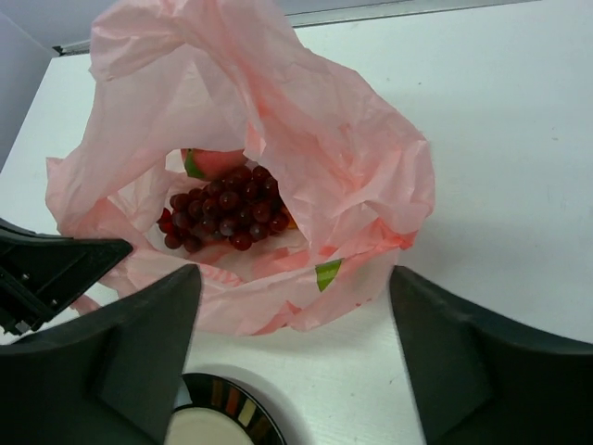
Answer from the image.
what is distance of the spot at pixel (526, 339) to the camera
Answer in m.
Its depth is about 0.071 metres.

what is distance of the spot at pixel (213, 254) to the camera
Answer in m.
Its depth is about 0.413 metres.

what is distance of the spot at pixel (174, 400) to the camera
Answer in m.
Its depth is about 0.121 metres.

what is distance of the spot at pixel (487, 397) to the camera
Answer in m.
Its depth is about 0.072 metres.

